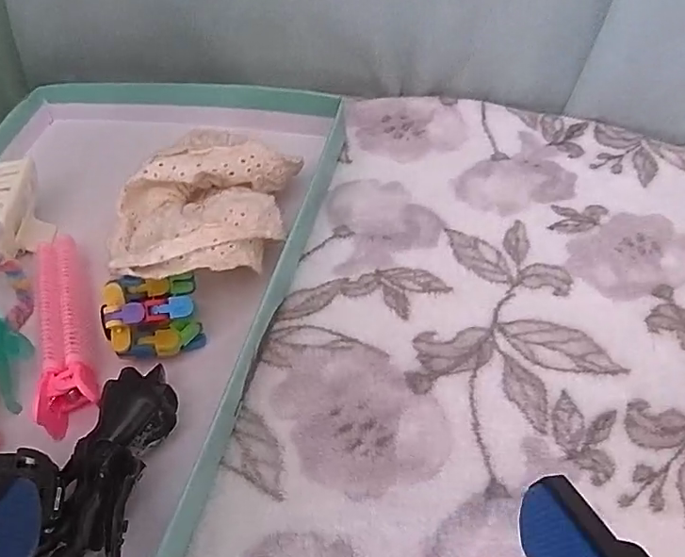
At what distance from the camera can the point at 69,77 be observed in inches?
15.42

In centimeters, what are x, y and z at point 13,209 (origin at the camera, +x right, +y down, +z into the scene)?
(-17.4, -3.9, 27.2)

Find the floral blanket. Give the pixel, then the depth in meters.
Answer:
(594, 350), 0.252 meters

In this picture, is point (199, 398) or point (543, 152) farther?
point (543, 152)

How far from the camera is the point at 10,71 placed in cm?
41.3

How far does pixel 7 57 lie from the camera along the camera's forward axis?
40.2cm

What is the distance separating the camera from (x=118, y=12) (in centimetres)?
33.7

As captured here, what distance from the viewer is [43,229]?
309 mm

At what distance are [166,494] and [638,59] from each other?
0.338 m

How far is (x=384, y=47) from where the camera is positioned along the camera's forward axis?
338mm

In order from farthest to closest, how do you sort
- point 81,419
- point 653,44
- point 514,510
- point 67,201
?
point 67,201, point 653,44, point 81,419, point 514,510

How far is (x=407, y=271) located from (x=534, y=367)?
78 mm

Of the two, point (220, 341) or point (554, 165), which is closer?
point (220, 341)

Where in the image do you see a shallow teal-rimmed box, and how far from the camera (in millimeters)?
(313,206), 295 millimeters

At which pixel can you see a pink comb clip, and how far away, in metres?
(63, 329), 0.246 metres

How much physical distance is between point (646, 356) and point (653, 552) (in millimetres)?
93

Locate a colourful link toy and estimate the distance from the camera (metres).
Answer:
[152,317], 0.236 metres

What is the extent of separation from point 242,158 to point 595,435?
0.668ft

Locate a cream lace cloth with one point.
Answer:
(203, 199)

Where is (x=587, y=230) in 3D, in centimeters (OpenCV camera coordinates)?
(13.4, -2.7, 29.6)

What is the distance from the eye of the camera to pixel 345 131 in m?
0.336

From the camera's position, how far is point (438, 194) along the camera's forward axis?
0.316 m
